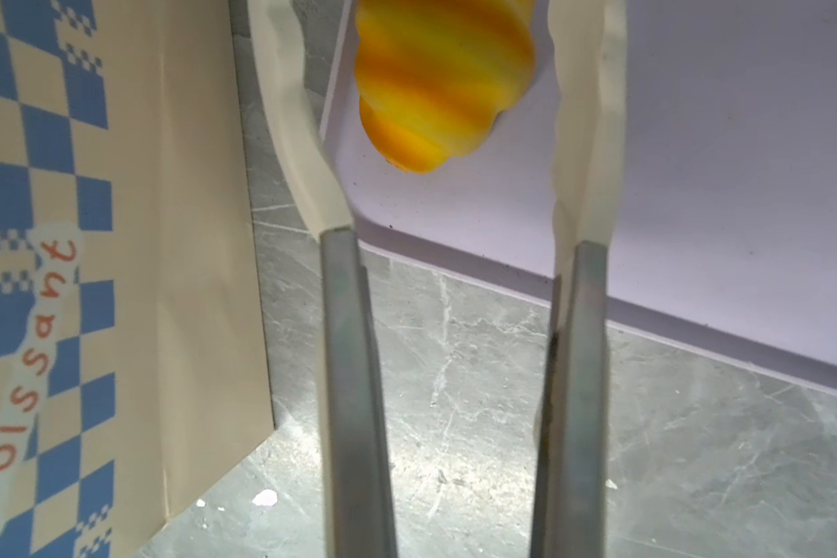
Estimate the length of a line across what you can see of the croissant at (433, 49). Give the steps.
True span ≈ 6.5 cm
Edges: (358, 49), (534, 50)
Span in pixels = √((534 − 358)² + (50 − 49)²) = 176 px
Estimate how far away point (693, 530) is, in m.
0.22
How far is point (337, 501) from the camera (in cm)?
6.7
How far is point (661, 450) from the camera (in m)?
0.22
